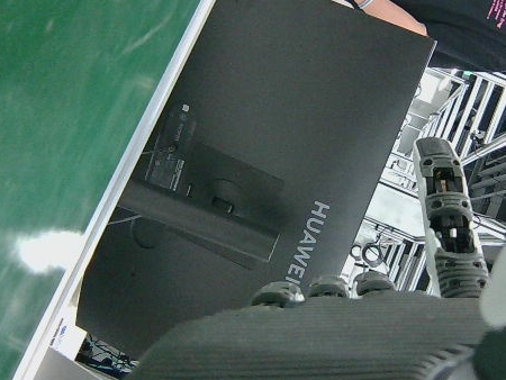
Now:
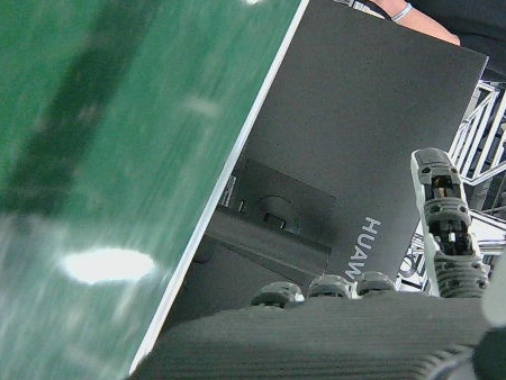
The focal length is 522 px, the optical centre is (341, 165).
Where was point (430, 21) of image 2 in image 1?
[396, 9]
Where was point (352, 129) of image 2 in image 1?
[301, 112]
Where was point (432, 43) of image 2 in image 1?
[381, 26]
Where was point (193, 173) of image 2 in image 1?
[88, 144]
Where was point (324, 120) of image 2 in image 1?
[273, 103]
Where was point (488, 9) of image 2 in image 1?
out of view
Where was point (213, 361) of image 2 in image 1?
on the gripper
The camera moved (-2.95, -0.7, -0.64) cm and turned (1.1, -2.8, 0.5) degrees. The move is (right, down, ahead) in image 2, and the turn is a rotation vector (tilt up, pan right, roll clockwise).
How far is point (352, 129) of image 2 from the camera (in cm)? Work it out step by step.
Same point in image 1: (301, 112)
Lens distortion: small
With the camera's turn undone = (301, 112) rotated by (-1.1, 2.8, -0.5) degrees = (326, 122)
Disparity in x = 326 - 352 = -26 px
Pixels from centre = 326 - 341 = -15 px
Depth = (focal length * move right - pixels from centre * move ahead) / disparity = (522 * (-2.95) - (-15) * (-0.64)) / (-26) = (-1539.9 - 9.6) / (-26) = -1549.5 / (-26) = 59.6 cm
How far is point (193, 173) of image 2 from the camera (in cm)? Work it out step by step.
Same point in image 1: (88, 144)
Lens distortion: small
With the camera's turn undone = (88, 144) rotated by (-1.1, 2.8, -0.5) degrees = (119, 156)
Disparity in x = 119 - 193 = -74 px
Pixels from centre = 119 - 341 = -222 px
Depth = (focal length * move right - pixels from centre * move ahead) / disparity = (522 * (-2.95) - (-222) * (-0.64)) / (-74) = (-1539.9 - 142.08) / (-74) = -1681.98 / (-74) = 22.7 cm
